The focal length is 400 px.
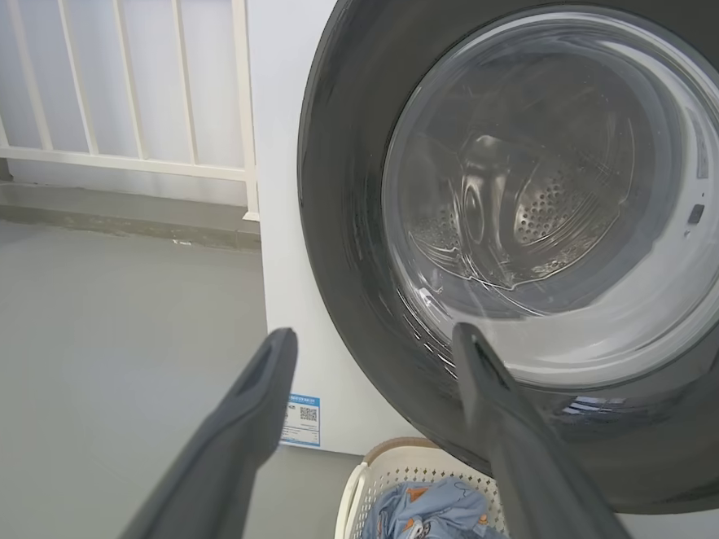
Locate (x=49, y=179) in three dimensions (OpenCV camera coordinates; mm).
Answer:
(-1059, -308, 1423)

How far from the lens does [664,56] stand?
0.331 metres

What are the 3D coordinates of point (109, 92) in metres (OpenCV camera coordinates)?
(-0.717, -0.509, 1.186)

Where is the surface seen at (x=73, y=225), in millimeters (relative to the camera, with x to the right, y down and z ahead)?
(-887, -138, 1299)

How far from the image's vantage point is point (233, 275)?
1114mm

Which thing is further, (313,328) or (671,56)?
(313,328)

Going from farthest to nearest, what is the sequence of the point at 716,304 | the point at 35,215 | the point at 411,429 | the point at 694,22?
the point at 35,215 > the point at 411,429 > the point at 716,304 > the point at 694,22

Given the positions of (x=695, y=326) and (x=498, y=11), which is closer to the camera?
(x=498, y=11)

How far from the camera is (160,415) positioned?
26.79 inches

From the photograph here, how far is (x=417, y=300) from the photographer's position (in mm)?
466

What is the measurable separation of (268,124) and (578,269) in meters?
0.375

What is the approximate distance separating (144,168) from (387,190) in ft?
3.667

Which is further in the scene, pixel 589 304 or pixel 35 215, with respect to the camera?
pixel 35 215

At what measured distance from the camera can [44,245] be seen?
3.949 ft

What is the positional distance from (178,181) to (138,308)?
55.2cm

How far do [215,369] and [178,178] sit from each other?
0.811 metres

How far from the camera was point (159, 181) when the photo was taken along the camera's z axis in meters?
1.366

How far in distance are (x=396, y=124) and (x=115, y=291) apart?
2.971 ft

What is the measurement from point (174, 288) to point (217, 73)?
0.591 m

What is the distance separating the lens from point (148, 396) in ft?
2.351

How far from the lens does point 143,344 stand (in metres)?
0.840

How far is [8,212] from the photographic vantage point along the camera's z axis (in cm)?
129.8

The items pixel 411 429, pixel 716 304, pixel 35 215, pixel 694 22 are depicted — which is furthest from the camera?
pixel 35 215
